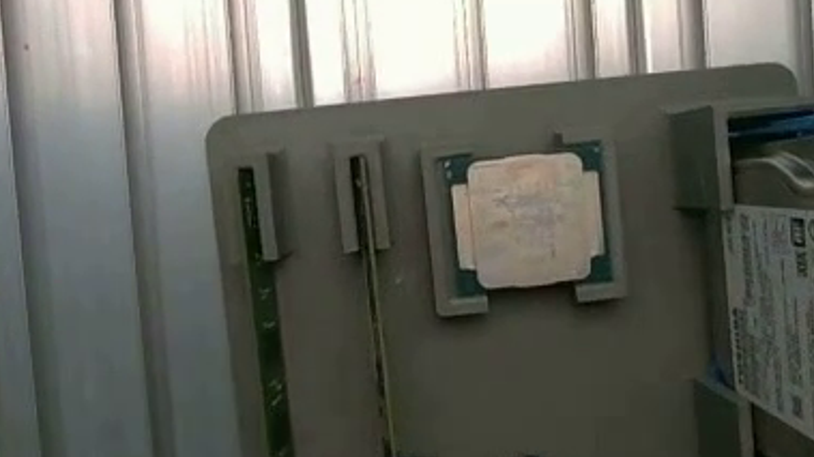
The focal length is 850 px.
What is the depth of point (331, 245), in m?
0.292
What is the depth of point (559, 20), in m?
0.301
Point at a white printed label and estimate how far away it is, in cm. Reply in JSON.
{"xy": [785, 254], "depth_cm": 23.1}
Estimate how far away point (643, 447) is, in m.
0.299
